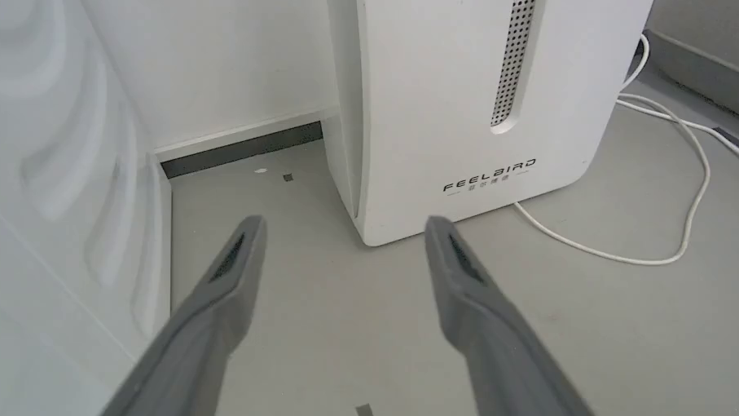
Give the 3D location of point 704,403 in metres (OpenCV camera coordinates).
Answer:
(0.361, 0.211, 0.444)

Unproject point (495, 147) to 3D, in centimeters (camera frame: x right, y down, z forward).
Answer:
(16.6, -8.0, 54.1)

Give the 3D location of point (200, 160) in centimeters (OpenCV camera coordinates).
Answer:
(-34.8, -9.9, 80.6)

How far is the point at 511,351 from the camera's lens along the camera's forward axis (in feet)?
0.25

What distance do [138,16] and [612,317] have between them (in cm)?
81.2

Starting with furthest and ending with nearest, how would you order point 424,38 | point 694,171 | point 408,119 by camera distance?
1. point 694,171
2. point 408,119
3. point 424,38

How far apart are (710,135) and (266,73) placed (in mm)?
843

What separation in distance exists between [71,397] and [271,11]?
61.5 centimetres

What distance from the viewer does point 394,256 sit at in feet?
2.02

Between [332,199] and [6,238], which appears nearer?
[6,238]

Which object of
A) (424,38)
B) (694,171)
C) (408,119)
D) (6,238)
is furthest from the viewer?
(694,171)

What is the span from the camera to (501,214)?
2.179 ft

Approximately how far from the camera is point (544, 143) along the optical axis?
1.879ft

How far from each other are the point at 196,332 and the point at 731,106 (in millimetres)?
1081

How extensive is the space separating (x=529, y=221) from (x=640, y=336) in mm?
213

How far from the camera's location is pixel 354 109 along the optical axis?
473 millimetres

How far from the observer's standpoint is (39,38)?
1.250ft

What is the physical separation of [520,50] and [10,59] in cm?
50.1

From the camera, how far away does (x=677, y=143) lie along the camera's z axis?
773mm

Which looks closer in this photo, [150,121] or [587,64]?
[587,64]

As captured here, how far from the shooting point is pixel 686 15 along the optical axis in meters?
0.84

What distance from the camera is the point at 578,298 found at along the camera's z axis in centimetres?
54.9

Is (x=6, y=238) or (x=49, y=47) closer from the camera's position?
(x=6, y=238)
